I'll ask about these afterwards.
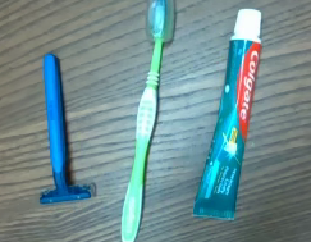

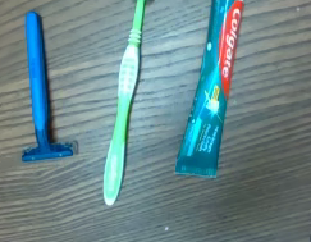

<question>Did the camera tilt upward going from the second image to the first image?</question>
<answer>yes</answer>
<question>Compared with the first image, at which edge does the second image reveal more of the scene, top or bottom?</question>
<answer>bottom</answer>
